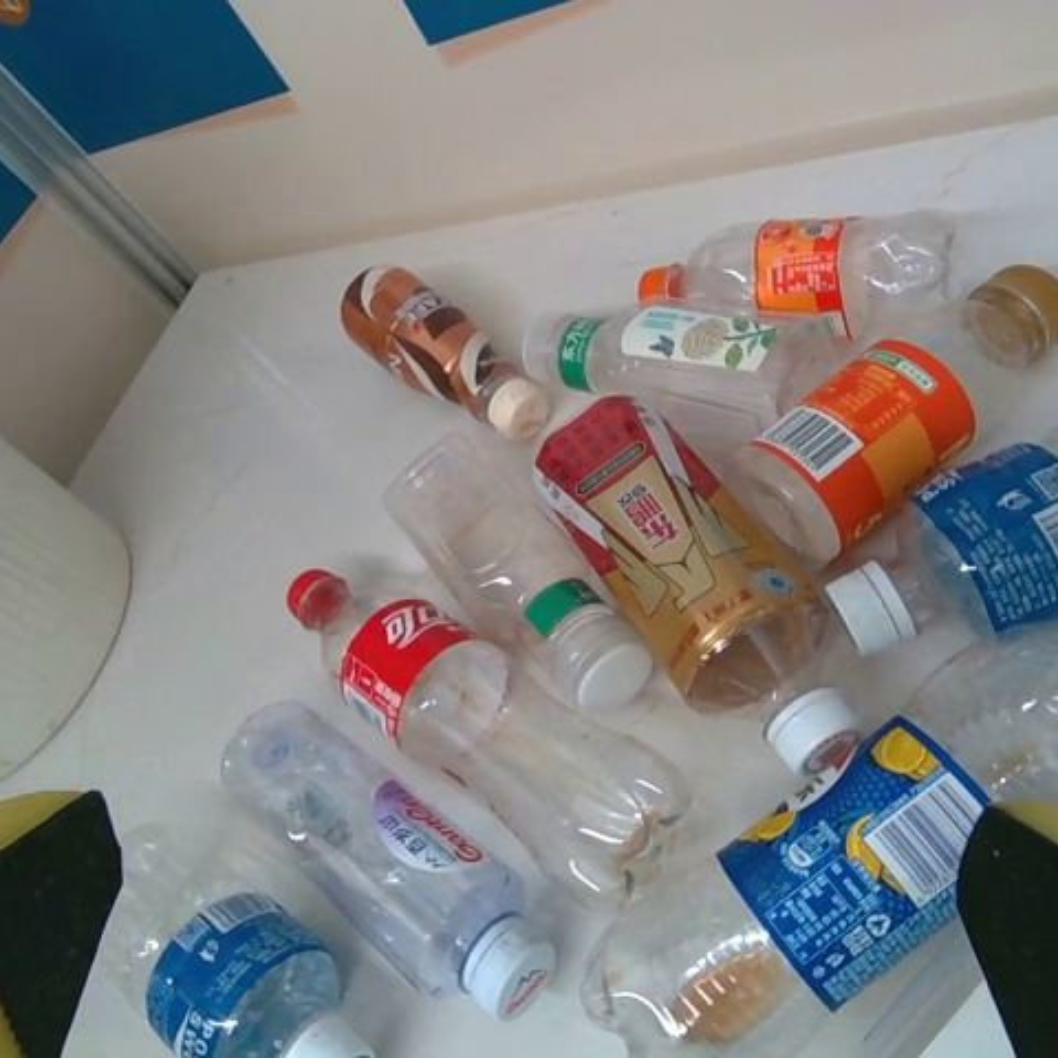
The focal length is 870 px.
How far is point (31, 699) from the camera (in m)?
0.502
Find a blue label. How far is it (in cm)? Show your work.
Position in the image: (849, 869)
Edges: (772, 936), (972, 781)
Size in pixels = √((972 − 772)² + (936 − 781)²) = 253 px
True size ≈ 7.5 cm
Depth = focal length × true size / size in pixels = 870 × 7.5 / 253 = 25.8 cm
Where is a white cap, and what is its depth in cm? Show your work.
Position in the image: (508, 970)
Edges: (477, 1002), (535, 936)
Size in pixels = √((535 − 477)² + (1002 − 936)²) = 88 px
True size ≈ 3.0 cm
Depth = focal length × true size / size in pixels = 870 × 3.0 / 88 = 29.7 cm
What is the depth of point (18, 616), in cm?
48.1
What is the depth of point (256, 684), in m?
0.492
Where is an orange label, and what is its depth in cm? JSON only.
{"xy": [889, 419], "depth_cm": 33.4}
